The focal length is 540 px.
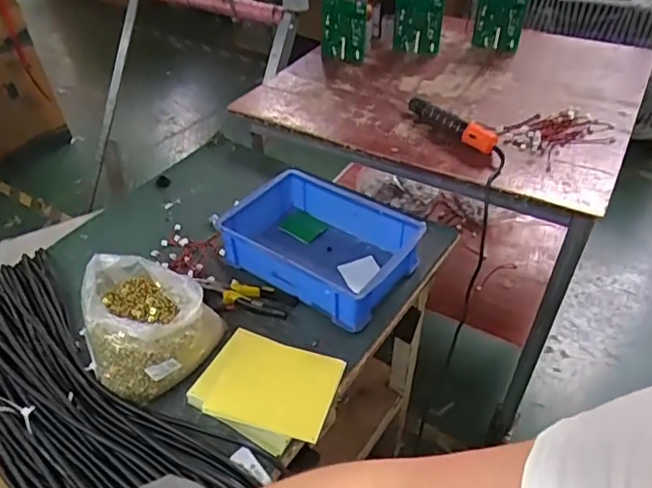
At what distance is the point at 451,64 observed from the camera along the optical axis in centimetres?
143.9

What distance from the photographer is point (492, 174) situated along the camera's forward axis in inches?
40.72

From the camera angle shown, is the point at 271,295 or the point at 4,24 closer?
the point at 271,295

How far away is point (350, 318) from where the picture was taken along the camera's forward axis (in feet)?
2.656

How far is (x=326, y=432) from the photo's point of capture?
3.797 ft

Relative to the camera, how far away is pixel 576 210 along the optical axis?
957 millimetres

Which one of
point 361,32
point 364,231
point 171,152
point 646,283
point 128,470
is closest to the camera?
point 128,470

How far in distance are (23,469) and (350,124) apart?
82.6 centimetres

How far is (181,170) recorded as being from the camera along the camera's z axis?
1.112 m

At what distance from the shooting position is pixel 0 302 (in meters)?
0.843

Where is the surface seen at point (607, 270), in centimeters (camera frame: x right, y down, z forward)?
(100.2, 9.5, 193.3)

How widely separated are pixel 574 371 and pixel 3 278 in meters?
1.616

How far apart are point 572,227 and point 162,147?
2.029m

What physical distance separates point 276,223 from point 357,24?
0.552m

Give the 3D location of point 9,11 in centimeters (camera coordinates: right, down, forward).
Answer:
(-116.6, -85.8, 200.1)

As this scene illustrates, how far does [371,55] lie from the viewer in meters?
1.340

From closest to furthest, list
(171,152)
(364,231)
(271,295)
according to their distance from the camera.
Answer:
(271,295), (364,231), (171,152)

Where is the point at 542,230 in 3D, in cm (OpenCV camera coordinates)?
(61.2, -3.7, 153.5)

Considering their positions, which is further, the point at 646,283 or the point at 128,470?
the point at 646,283

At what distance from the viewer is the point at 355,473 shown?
39.0 centimetres

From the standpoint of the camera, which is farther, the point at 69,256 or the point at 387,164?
the point at 387,164

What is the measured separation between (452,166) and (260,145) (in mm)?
465

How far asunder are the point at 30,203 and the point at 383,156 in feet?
5.681
